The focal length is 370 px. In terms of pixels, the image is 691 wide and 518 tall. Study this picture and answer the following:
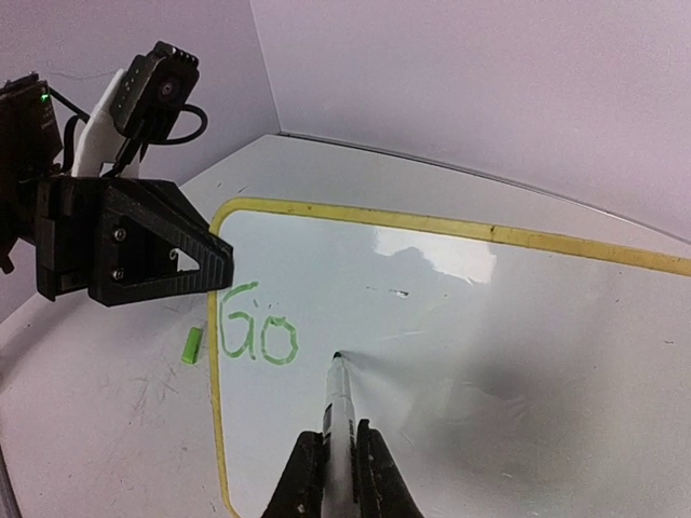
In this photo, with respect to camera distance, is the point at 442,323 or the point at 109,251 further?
the point at 109,251

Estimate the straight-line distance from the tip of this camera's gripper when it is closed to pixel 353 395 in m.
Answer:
0.054

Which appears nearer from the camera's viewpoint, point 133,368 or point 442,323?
point 442,323

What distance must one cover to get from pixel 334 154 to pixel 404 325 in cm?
55.7

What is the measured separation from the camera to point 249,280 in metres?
0.162

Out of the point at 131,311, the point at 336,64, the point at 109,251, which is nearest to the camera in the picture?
the point at 109,251

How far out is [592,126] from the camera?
0.399 m

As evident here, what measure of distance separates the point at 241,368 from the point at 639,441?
179 mm

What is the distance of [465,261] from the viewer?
0.393 ft

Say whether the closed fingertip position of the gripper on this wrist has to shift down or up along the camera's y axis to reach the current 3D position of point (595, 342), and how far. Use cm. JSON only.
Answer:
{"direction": "up", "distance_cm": 2.2}

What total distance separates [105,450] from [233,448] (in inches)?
7.83

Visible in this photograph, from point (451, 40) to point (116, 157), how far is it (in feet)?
1.582

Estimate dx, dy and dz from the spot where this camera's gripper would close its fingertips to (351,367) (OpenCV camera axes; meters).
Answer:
(0.004, -0.007, 0.052)

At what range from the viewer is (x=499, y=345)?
4.68 inches

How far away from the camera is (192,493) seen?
241 mm

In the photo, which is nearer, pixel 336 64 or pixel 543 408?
pixel 543 408

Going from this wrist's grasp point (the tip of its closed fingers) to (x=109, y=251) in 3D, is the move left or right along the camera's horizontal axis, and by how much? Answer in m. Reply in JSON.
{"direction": "left", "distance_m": 0.118}

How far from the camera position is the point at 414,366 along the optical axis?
0.134m

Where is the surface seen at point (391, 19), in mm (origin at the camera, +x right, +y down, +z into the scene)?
(87, -374, 502)

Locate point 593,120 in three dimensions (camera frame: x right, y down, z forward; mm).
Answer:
(342, -183, 393)

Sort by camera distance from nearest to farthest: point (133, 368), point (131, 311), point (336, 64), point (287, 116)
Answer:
point (133, 368), point (131, 311), point (336, 64), point (287, 116)

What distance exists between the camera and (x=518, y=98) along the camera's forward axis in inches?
17.83

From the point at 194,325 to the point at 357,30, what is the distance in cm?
52.7

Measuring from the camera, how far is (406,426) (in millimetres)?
140

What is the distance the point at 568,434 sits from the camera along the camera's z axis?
0.361 ft

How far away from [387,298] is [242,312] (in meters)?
0.070

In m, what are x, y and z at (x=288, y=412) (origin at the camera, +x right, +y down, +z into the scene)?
(-0.022, 0.073, 0.164)
